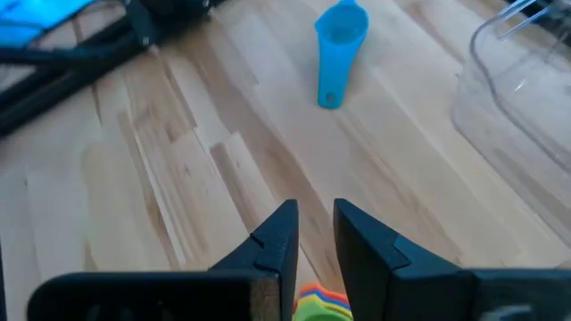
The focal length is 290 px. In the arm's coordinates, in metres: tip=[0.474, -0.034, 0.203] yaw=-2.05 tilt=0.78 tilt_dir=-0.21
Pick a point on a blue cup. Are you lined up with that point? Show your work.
Blue cup: pixel (342, 26)
Where the gripper would land, going straight down: (351, 254)
Error right in the image: about 0.011 m (measured parallel to the ground, though from here the point appears left of the landing spot)
Error up in the image: about 0.270 m
Image right, in the arm's axes = (cos(yaw), sin(yaw)) = (cos(-2.05), sin(-2.05)) = (-0.461, -0.887)
Image up, in the arm's axes = (-sin(yaw), cos(yaw)) = (0.887, -0.461)
Move = error right * image right + error up * image up = 0.011 * (-0.461, -0.887) + 0.270 * (0.887, -0.461) = (0.234, -0.134) m
New position = tip + move = (0.474, -0.034) + (0.234, -0.134) = (0.708, -0.168) m
Distance to move = sqrt(0.234^2 + (-0.134)^2) = 0.270 m
Lined up (within 0.02 m)? 0.270 >= 0.02, so no
